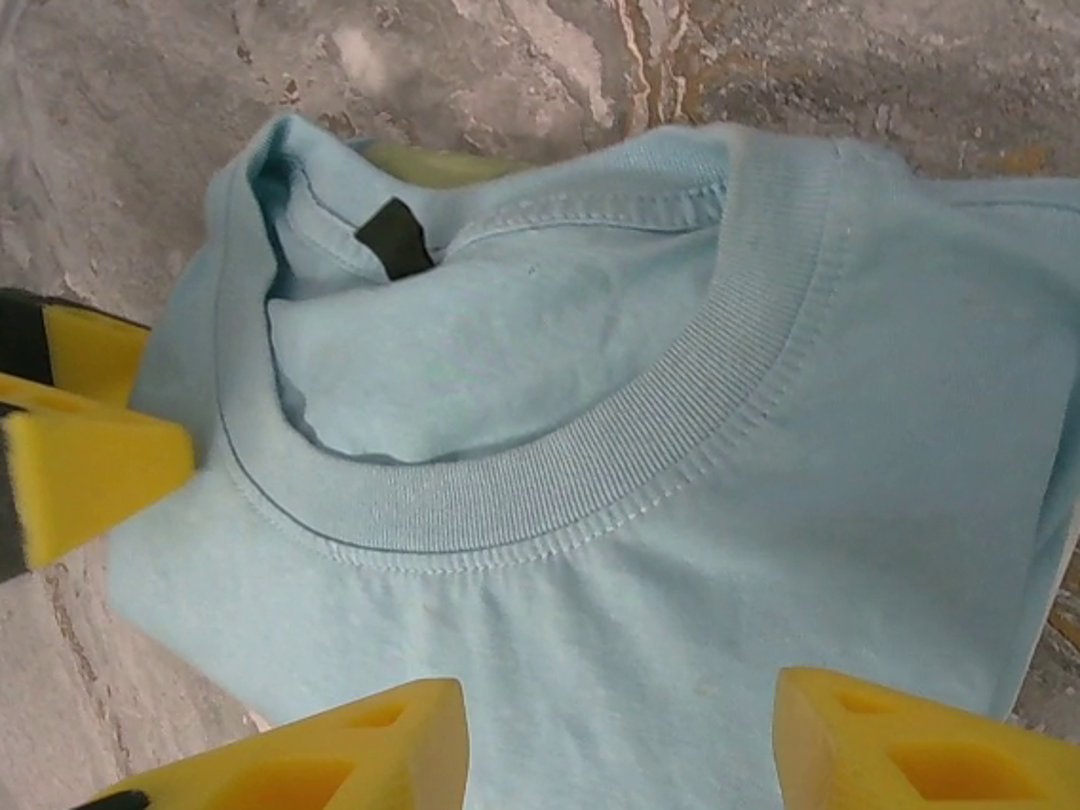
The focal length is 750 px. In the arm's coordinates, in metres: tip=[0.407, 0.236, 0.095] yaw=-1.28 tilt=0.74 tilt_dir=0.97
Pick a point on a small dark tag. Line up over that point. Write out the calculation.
Small dark tag: at (398, 238)
Spot straight below the gripper: (734, 652)
Offset right in the image: about -0.071 m
Offset up in the image: about 0.085 m
Image right, in the arm's axes = (cos(yaw), sin(yaw)) = (cos(-1.28), sin(-1.28)) = (0.287, -0.958)
Image up, in the arm's axes = (-sin(yaw), cos(yaw)) = (0.958, 0.287)
Move = offset right * image right + offset up * image up = -0.071 * (0.287, -0.958) + 0.085 * (0.958, 0.287) = (0.061, 0.092) m
New position = tip + move = (0.407, 0.236) + (0.061, 0.092) = (0.468, 0.328) m
Distance to move = sqrt(0.061^2 + 0.092^2) = 0.110 m
Lined up to begin with (within 0.02 m)? 0.110 >= 0.02, so no
